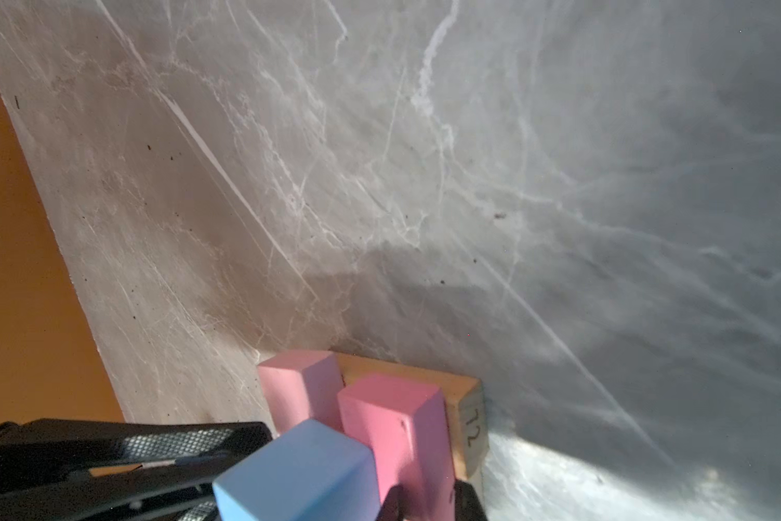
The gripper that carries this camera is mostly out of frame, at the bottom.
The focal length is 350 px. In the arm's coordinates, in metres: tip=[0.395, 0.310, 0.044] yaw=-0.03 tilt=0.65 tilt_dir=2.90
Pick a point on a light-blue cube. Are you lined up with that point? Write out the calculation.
Light-blue cube: pixel (299, 499)
Spot straight below the gripper: (427, 503)
Offset right in the picture ≈ -0.020 m
Offset up in the picture ≈ 0.009 m
Picture right, in the arm's axes = (cos(yaw), sin(yaw)) = (cos(-0.03), sin(-0.03)) = (1.000, -0.030)
Picture up, in the arm's axes = (-sin(yaw), cos(yaw)) = (0.030, 1.000)
Move = offset right × picture right + offset up × picture up = -0.020 × (1.000, -0.030) + 0.009 × (0.030, 1.000) = (-0.020, 0.010) m
New position = tip + move = (0.395, 0.310) + (-0.020, 0.010) = (0.375, 0.320) m
Distance to move = √((-0.020)² + 0.010²) = 0.022 m
Lined up (within 0.02 m)? 0.022 ≥ 0.02, so no
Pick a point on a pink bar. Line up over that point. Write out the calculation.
Pink bar: pixel (392, 410)
Spot straight below the gripper: (427, 503)
Offset right in the picture ≈ -0.009 m
Offset up in the picture ≈ 0.025 m
Picture right, in the arm's axes = (cos(yaw), sin(yaw)) = (cos(-0.03), sin(-0.03)) = (1.000, -0.030)
Picture up, in the arm's axes = (-sin(yaw), cos(yaw)) = (0.030, 1.000)
Move = offset right × picture right + offset up × picture up = -0.009 × (1.000, -0.030) + 0.025 × (0.030, 1.000) = (-0.008, 0.025) m
New position = tip + move = (0.395, 0.310) + (-0.008, 0.025) = (0.387, 0.335) m
Distance to move = √((-0.008)² + 0.025²) = 0.026 m
Lined up already (within 0.02 m)? 0.026 ≥ 0.02, so no
